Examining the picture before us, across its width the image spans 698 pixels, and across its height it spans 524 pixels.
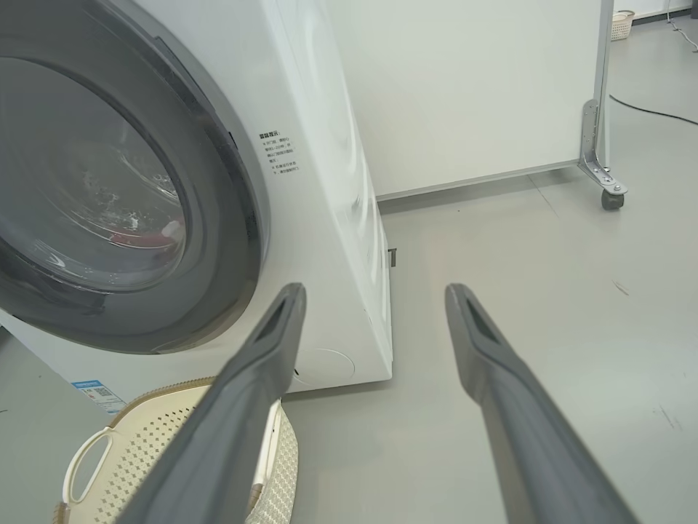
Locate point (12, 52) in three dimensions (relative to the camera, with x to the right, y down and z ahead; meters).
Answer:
(-0.305, -0.190, 0.326)

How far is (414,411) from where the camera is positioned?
1.799ft

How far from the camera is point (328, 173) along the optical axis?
16.26 inches

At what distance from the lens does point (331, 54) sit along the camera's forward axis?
0.640 metres

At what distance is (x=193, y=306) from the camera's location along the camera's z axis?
0.458 m

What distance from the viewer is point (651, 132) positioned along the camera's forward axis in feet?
3.549

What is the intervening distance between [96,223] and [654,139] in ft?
4.668

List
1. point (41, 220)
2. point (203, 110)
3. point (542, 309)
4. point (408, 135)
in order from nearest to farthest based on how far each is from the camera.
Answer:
point (203, 110)
point (41, 220)
point (542, 309)
point (408, 135)

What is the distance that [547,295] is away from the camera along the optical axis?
668 mm

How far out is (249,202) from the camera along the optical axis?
14.39 inches

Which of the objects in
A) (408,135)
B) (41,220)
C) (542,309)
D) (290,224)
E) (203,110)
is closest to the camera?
(203,110)

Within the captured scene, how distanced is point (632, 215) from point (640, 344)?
39.9 cm

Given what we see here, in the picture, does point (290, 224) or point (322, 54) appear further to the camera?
point (322, 54)

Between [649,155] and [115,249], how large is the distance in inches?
51.49

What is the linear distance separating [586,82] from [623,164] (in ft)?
0.970

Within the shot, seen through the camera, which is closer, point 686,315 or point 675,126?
point 686,315

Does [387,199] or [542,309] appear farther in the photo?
[387,199]

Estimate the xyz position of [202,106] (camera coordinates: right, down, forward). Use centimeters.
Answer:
(-12.9, -13.7, 32.5)

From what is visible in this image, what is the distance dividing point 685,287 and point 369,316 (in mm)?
568

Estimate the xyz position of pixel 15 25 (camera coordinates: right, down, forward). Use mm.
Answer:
(-279, -199, 301)

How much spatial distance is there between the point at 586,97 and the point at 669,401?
72.6 cm

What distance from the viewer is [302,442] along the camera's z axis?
0.562 meters

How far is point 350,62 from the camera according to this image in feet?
2.818
